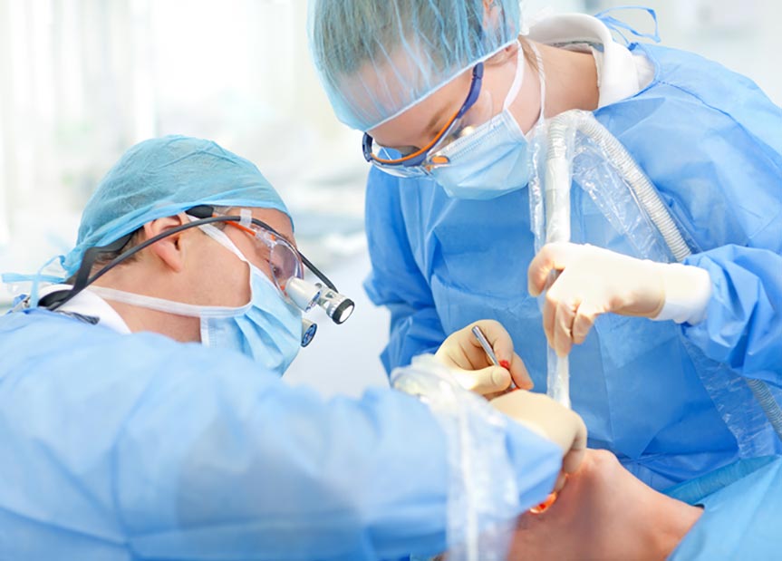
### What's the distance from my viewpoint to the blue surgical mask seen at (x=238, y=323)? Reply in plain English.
The blue surgical mask seen at (x=238, y=323) sits 42.3 inches from the camera.

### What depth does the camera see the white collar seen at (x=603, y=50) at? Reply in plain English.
The white collar seen at (x=603, y=50) appears at a camera distance of 43.7 inches.

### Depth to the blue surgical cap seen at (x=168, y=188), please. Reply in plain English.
The distance from the camera to the blue surgical cap seen at (x=168, y=188) is 42.3 inches.

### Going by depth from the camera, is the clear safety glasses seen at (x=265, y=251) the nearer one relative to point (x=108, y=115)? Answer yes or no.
yes

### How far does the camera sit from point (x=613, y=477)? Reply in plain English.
The camera is separated from point (x=613, y=477) by 38.9 inches.

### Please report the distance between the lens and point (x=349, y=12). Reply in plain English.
Point (x=349, y=12) sits 40.0 inches from the camera.

